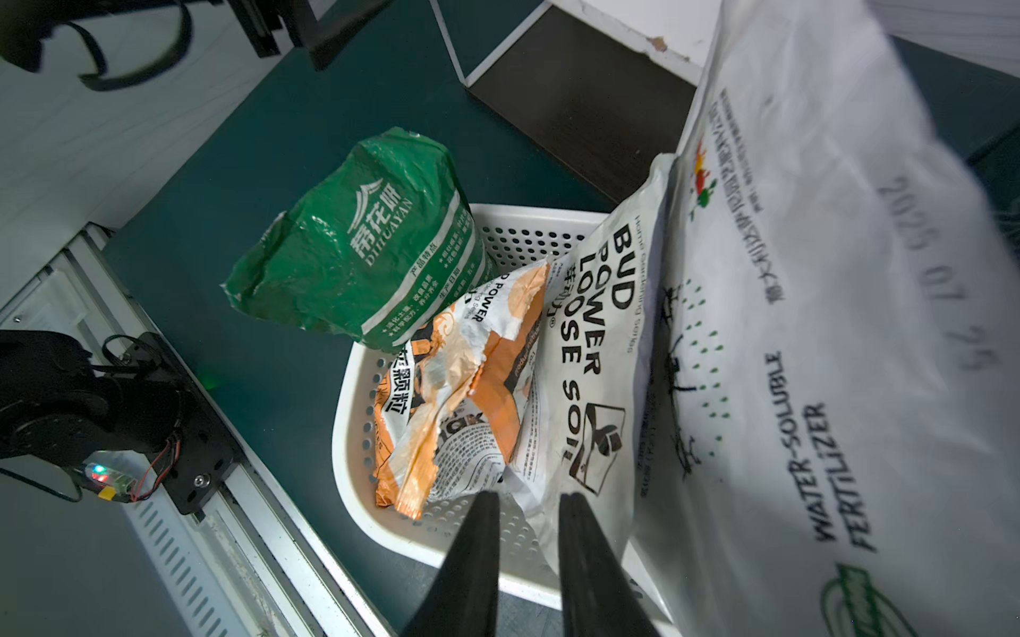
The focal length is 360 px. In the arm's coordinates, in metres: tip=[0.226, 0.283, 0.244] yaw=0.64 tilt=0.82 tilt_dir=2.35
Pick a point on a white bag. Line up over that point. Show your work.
White bag: pixel (827, 332)
Going straight down, the gripper lands at: (548, 484)
Offset right in the image ≈ 0.067 m
Offset up in the image ≈ 0.037 m
Image right, in the arm's axes = (cos(yaw), sin(yaw)) = (cos(0.64), sin(0.64)) = (0.802, 0.597)
Image up, in the arm's axes = (-sin(yaw), cos(yaw)) = (-0.597, 0.802)
Move = offset right × image right + offset up × image up = 0.067 × (0.802, 0.597) + 0.037 × (-0.597, 0.802) = (0.032, 0.070) m
Target = tip + move = (0.226, 0.283) + (0.032, 0.070) = (0.258, 0.353) m
Distance to move = √(0.032² + 0.070²) = 0.077 m
Lined up before moving (within 0.02 m)? 0.077 ≥ 0.02, so no
